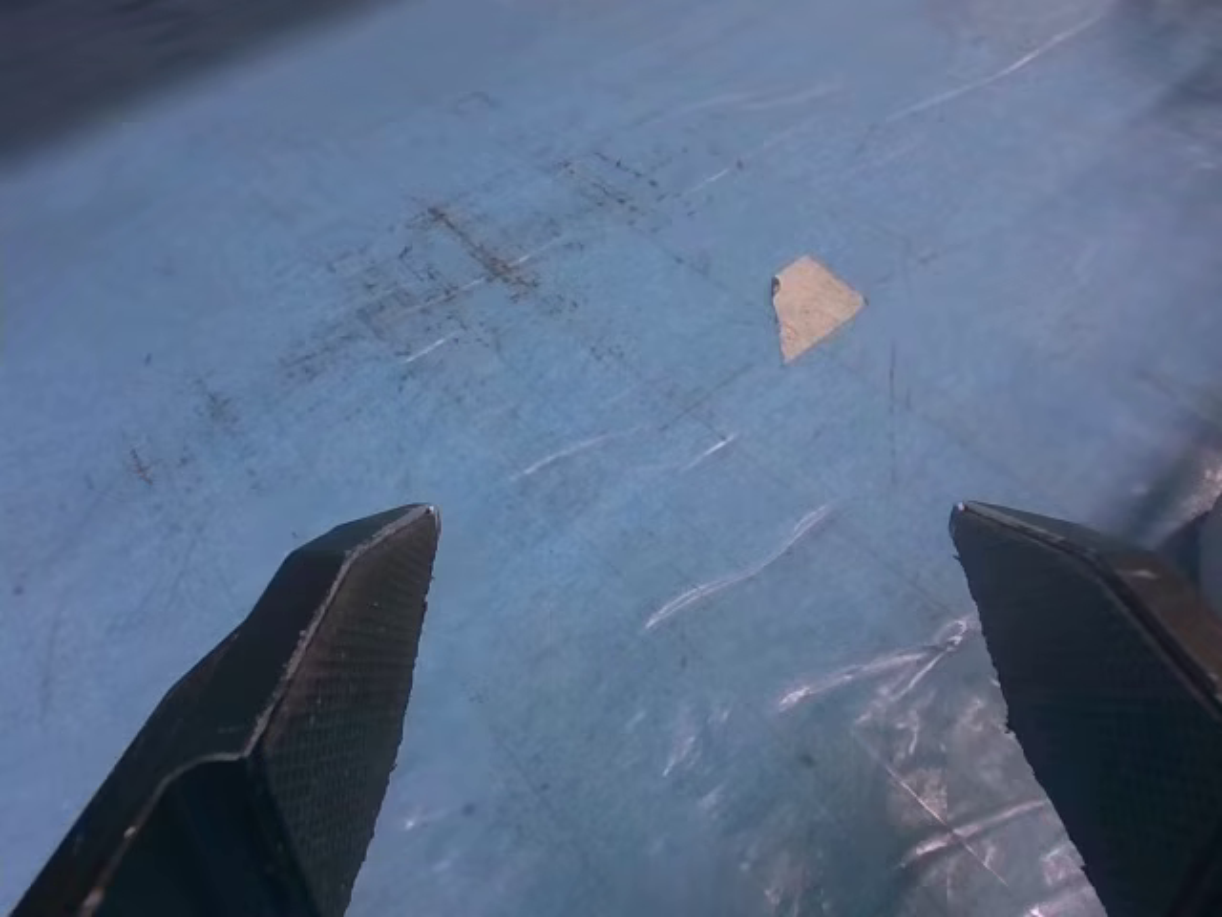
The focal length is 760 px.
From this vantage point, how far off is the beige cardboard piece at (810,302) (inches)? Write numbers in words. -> seven inches
